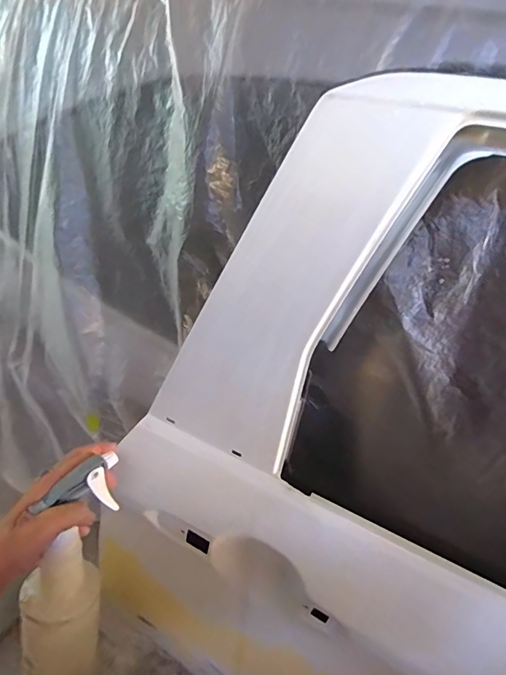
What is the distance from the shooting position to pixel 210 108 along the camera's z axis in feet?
1.588

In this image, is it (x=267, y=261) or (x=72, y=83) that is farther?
(x=72, y=83)

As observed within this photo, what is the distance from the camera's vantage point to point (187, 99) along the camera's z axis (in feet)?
1.625

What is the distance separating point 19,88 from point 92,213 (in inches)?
9.49

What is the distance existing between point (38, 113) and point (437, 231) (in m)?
0.603

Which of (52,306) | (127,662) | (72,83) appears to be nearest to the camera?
(72,83)

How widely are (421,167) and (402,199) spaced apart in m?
0.026

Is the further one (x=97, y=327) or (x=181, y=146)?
(x=97, y=327)

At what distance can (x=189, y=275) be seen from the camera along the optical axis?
0.537m

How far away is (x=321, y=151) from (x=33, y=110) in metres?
0.522

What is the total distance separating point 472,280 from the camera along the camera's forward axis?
413 mm

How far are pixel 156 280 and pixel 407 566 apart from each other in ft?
1.558

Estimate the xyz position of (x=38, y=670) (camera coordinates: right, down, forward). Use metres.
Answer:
(-0.239, 0.370, 0.449)

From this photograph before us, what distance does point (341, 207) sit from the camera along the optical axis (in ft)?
1.193

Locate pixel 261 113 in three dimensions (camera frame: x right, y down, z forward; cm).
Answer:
(0.9, -25.2, 47.8)

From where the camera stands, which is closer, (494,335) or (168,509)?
(494,335)

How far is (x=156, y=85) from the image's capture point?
537 mm

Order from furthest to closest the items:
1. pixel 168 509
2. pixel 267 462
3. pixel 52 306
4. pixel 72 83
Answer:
pixel 52 306
pixel 72 83
pixel 168 509
pixel 267 462

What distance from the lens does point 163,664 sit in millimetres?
1323

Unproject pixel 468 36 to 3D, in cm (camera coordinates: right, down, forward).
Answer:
(19.3, -26.9, 38.6)

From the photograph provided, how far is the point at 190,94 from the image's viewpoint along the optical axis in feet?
1.614

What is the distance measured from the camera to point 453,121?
32.3 cm

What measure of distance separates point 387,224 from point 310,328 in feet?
0.371
